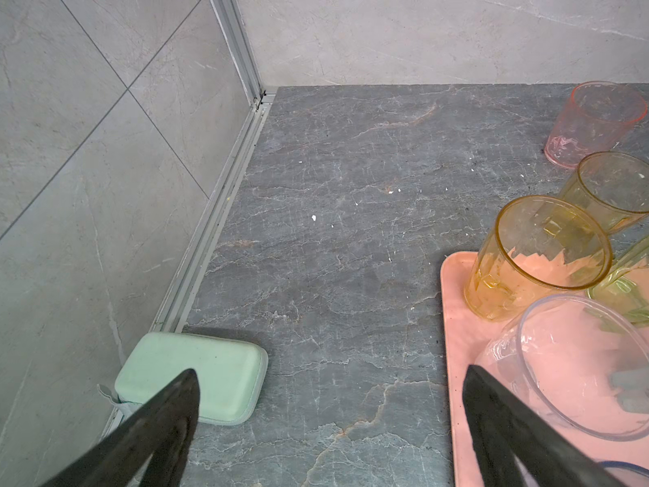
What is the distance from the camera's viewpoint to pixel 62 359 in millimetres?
324

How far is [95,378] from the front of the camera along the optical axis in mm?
364

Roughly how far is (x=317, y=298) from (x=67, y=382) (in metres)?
0.303

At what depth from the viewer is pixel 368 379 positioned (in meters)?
0.320

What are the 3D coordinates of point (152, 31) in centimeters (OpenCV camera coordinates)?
(-24.3, -28.1, 38.0)

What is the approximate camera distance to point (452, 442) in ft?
0.925

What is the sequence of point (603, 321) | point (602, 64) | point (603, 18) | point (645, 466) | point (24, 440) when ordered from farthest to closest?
point (602, 64) > point (603, 18) > point (24, 440) > point (645, 466) > point (603, 321)

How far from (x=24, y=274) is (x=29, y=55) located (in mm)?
197

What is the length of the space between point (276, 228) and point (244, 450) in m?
0.264

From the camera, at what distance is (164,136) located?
42.3cm

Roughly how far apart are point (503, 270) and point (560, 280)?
68 mm

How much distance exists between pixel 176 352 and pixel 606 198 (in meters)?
0.550

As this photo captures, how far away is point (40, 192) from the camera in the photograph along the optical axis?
0.283 meters

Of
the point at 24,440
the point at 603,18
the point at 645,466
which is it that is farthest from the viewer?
the point at 603,18

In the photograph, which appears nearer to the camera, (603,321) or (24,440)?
(603,321)

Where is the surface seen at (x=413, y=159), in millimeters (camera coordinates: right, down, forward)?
(154, -136, 459)

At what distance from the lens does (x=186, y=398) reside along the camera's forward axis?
0.085 meters

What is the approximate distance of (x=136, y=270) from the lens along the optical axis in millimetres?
402

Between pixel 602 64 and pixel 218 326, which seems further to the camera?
pixel 602 64

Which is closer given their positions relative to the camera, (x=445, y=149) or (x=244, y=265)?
(x=244, y=265)

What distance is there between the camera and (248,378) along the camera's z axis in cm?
29.7

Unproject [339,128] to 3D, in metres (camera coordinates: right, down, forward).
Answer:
(0.030, -0.210, 0.519)

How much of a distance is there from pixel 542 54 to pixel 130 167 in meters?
0.716
